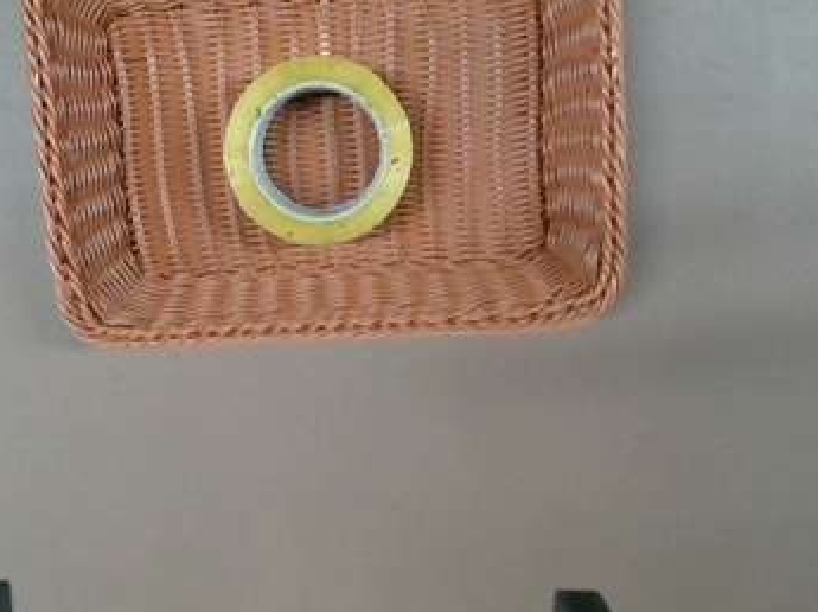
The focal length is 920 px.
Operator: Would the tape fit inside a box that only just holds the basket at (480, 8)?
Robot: yes
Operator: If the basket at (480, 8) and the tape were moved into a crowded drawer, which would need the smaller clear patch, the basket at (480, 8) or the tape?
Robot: the tape
